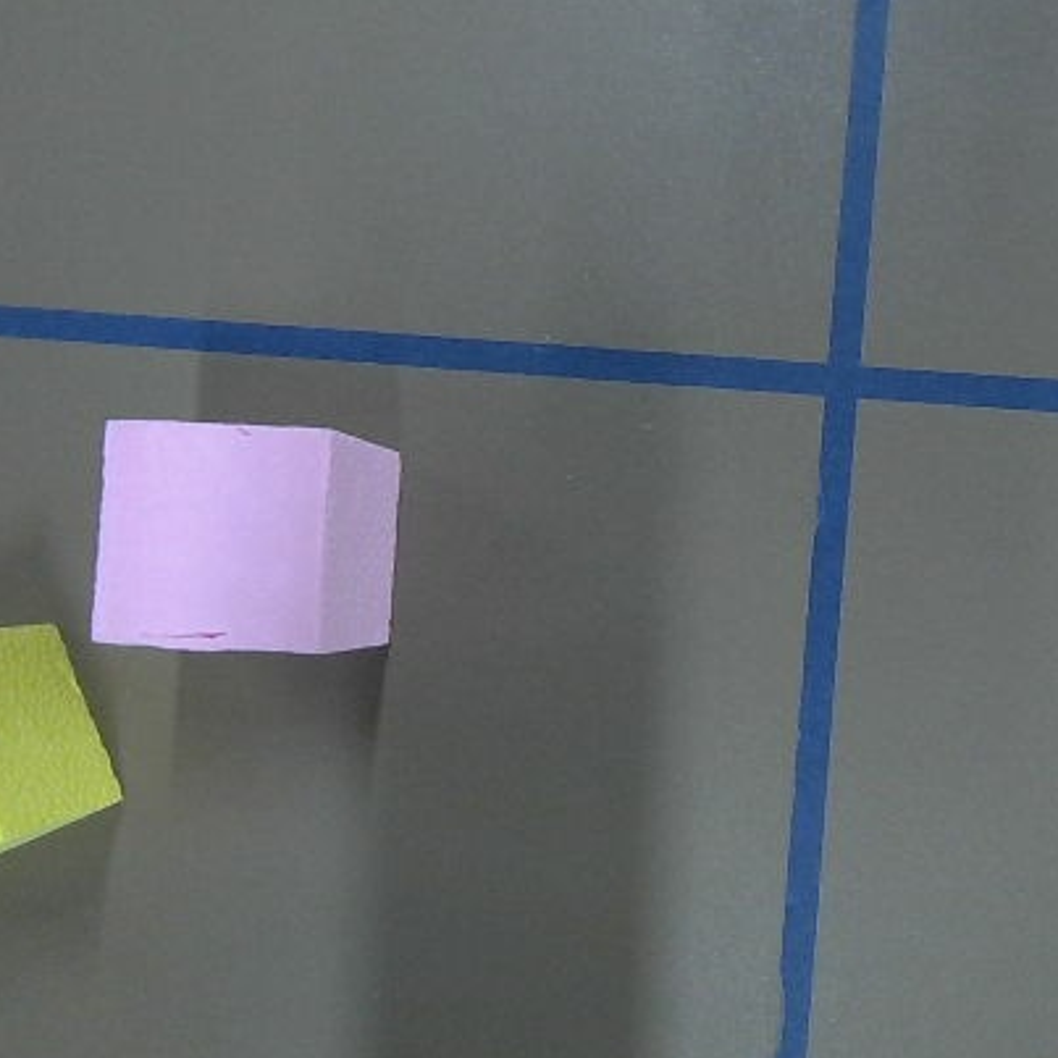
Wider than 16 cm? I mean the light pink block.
No.

